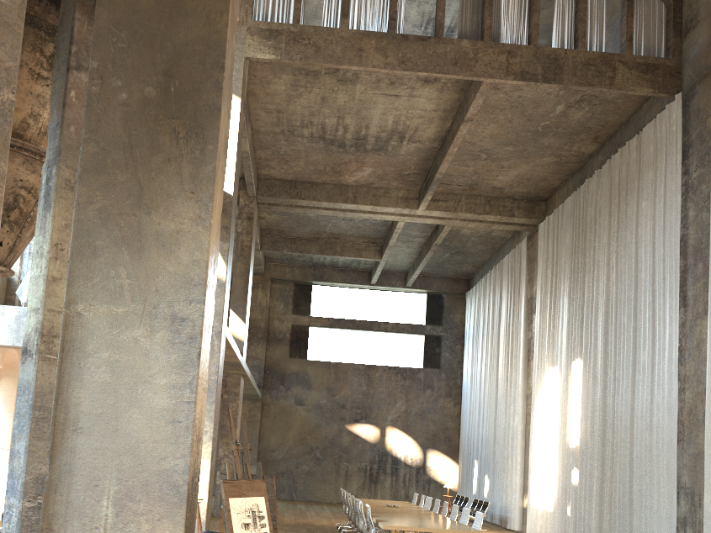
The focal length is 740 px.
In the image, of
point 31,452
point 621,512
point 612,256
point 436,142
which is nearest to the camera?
point 31,452

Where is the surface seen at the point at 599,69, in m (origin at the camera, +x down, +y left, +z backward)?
(-3.54, -4.44, -14.41)

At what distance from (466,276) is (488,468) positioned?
8.84 m

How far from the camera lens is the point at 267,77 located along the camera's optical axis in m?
15.8

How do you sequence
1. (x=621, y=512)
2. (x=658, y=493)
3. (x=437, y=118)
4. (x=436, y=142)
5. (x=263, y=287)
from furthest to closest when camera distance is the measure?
(x=263, y=287)
(x=436, y=142)
(x=437, y=118)
(x=621, y=512)
(x=658, y=493)

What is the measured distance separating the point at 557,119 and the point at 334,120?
16.0ft

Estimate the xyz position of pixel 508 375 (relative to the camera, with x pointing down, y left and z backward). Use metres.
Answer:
(3.33, -4.68, -22.56)

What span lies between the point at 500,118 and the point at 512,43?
7.63 ft

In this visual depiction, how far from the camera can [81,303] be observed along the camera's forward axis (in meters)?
5.73

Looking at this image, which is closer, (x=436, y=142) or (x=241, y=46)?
(x=241, y=46)

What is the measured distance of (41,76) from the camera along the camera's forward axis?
813 centimetres

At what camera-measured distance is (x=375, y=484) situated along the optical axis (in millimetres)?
28331

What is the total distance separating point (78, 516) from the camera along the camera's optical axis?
532 cm

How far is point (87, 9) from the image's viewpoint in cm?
763

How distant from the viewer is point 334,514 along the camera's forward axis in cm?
2263

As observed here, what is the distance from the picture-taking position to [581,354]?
1710cm

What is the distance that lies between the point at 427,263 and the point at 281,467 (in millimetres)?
9754

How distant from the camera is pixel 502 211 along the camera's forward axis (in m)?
21.4

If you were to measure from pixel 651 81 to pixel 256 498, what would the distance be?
466 inches

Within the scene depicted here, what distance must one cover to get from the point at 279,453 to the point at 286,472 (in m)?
0.81

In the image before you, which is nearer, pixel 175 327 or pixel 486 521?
pixel 175 327

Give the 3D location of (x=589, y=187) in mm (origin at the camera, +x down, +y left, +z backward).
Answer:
(-1780, -5441, -17954)

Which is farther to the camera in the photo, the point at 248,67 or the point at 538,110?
the point at 538,110
